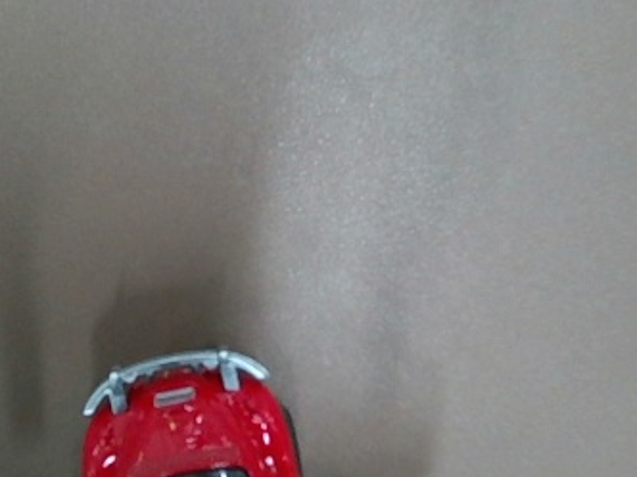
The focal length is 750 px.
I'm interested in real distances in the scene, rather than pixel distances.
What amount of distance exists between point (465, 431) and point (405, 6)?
0.328ft

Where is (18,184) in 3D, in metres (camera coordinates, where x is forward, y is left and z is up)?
(0.158, 0.065, 0.012)

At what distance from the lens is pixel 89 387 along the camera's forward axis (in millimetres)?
163

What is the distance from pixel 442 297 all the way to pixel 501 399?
0.097 feet

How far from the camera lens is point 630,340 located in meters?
0.18

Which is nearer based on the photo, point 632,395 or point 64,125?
point 64,125

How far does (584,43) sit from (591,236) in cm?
4.5

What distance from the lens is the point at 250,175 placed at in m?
0.17

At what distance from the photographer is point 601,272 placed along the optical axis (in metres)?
0.18

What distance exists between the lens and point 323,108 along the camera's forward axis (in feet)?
0.55

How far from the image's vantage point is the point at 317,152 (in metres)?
0.17

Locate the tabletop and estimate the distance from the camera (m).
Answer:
[568,117], 0.179 m

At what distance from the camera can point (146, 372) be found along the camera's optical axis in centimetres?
15.9

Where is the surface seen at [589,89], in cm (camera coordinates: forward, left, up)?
(17.9, -6.2, 3.4)

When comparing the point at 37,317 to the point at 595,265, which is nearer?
the point at 37,317

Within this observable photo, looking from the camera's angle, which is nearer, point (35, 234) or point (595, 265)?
point (35, 234)

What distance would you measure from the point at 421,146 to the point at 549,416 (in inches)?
2.88

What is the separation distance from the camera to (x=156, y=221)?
0.16 metres
